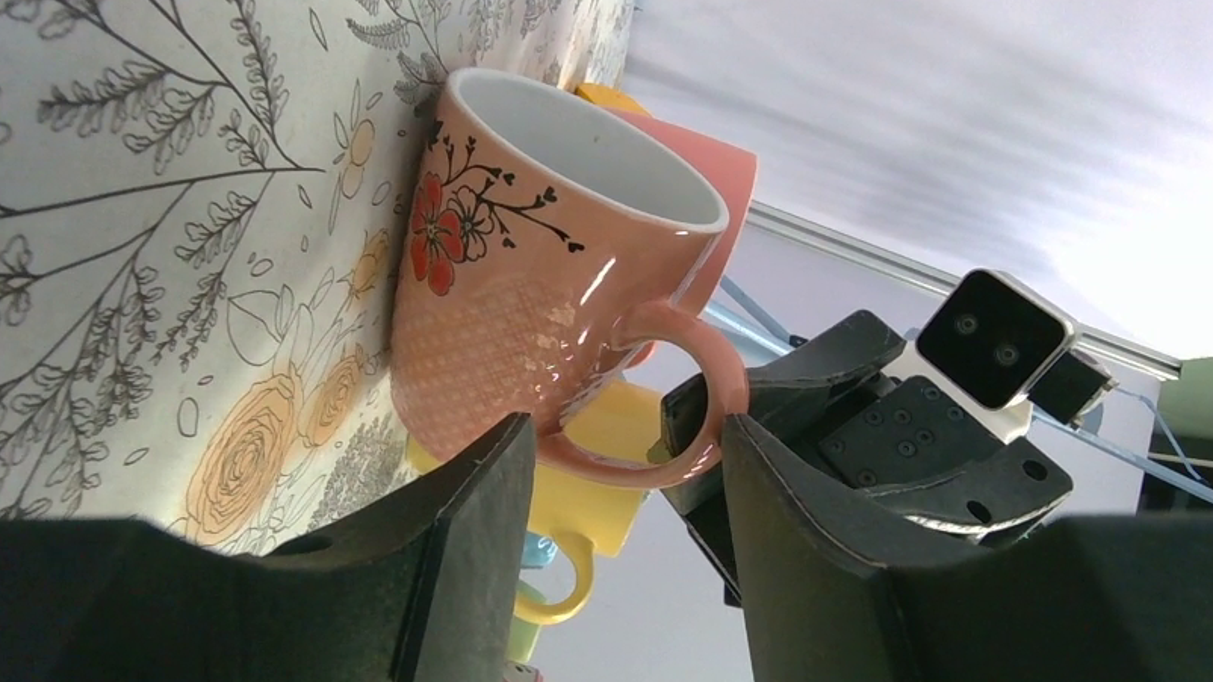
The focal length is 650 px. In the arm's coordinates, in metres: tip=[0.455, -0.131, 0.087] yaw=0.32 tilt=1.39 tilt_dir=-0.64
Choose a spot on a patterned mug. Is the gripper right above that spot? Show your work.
Patterned mug: pixel (567, 221)
Going straight down, the gripper lands at: (310, 317)
Error right in the picture ≈ 0.037 m
Error up in the picture ≈ -0.008 m, after correcting for the viewing angle (in raw pixels, the point is above the landing spot)
Picture right, in the arm's axes = (cos(yaw), sin(yaw)) = (cos(0.32), sin(0.32)) = (0.949, 0.315)
Picture up, in the arm's axes = (-sin(yaw), cos(yaw)) = (-0.315, 0.949)
Move = error right × picture right + error up × picture up = 0.037 × (0.949, 0.315) + (-0.008) × (-0.315, 0.949) = (0.038, 0.004) m
New position = tip + move = (0.455, -0.131) + (0.038, 0.004) = (0.493, -0.127) m
Distance to move = √(0.038² + 0.004²) = 0.038 m
Lined up (within 0.02 m)? 0.038 ≥ 0.02, so no
